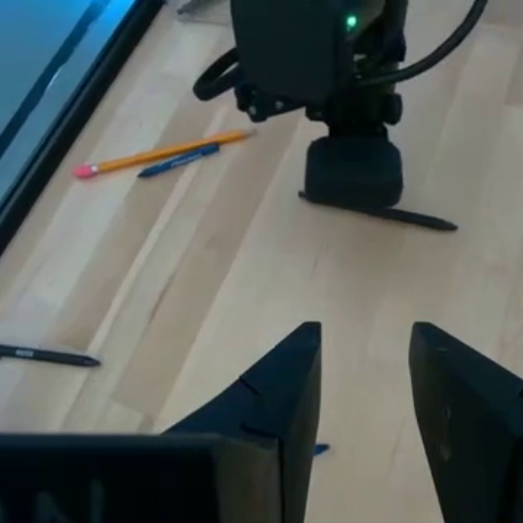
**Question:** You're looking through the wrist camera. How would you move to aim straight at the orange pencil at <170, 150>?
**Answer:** Move 17.4 cm to the left and 0.1 cm up to align with the orange pencil at <170, 150>.

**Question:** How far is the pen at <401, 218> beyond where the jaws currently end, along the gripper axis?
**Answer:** 30.9 cm in the pointing direction.

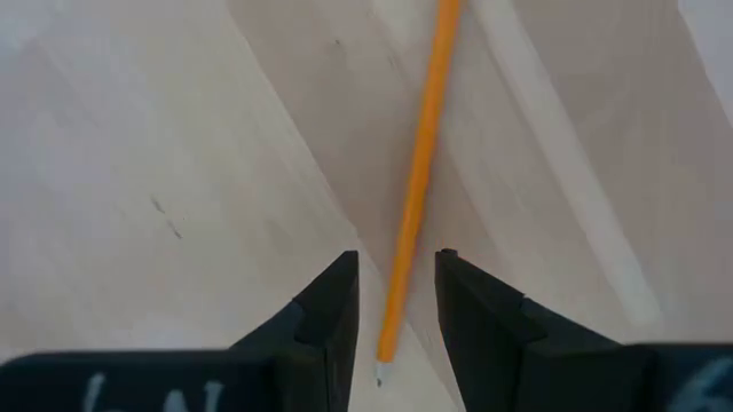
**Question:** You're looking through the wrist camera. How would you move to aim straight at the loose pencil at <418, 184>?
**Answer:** Move 1.0 cm to the right and 1.1 cm up to align with the loose pencil at <418, 184>.

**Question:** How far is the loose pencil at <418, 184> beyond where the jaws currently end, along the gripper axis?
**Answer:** 4.9 cm in the pointing direction.

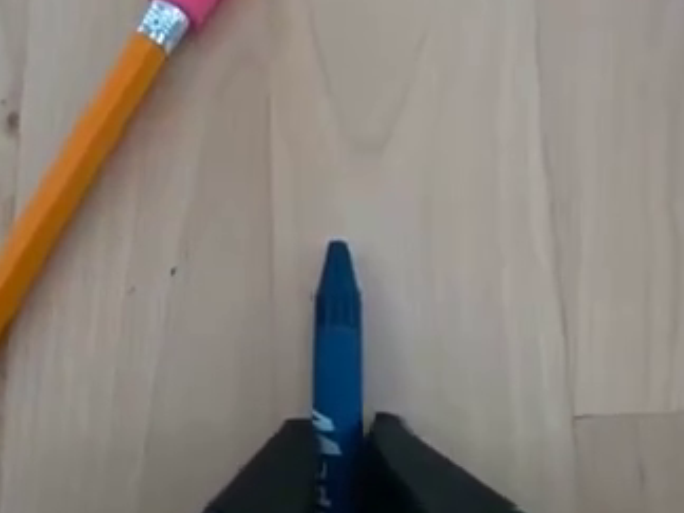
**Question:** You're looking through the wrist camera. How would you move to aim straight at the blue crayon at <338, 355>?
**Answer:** Move 0.2 cm to the left and 2.1 cm up to align with the blue crayon at <338, 355>.

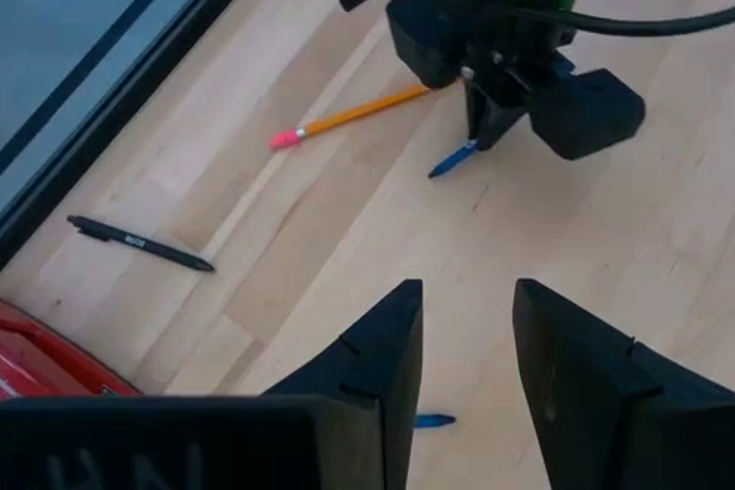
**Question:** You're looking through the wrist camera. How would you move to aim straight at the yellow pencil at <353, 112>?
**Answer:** Move 7.1 cm to the left and 0.6 cm up to align with the yellow pencil at <353, 112>.

